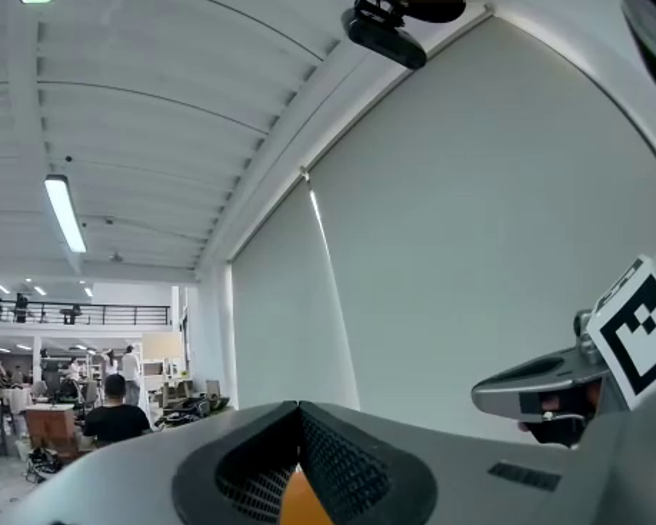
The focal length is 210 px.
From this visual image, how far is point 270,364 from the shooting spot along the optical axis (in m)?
1.771

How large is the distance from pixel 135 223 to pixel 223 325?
5.368ft

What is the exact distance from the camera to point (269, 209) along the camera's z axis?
201.3cm

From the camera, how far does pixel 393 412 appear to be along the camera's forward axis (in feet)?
3.145

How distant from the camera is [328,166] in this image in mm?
1560

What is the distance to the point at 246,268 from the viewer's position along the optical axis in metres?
2.321

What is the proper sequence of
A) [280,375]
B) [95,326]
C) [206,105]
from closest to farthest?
1. [206,105]
2. [280,375]
3. [95,326]

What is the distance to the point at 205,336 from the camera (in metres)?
2.759

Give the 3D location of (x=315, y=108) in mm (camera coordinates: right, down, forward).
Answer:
(-59, -1086, 1385)

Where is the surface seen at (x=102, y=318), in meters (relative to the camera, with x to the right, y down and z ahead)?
(-4.521, 0.989, 2.862)

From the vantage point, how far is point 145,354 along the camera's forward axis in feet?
10.143

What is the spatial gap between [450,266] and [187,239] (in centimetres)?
291.0

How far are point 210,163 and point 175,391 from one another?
3683 millimetres

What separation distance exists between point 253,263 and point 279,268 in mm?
508

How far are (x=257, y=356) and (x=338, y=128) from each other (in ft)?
6.859

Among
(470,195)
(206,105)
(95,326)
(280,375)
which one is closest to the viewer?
(470,195)

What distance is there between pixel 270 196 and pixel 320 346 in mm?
1373

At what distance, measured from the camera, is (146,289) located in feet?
12.286

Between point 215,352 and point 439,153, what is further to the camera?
point 215,352

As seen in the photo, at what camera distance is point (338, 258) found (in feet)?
4.556

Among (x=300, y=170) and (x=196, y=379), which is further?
(x=196, y=379)

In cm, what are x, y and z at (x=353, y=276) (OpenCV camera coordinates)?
(15.2, 8.3, 128.0)

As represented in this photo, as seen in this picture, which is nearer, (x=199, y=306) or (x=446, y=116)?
(x=446, y=116)
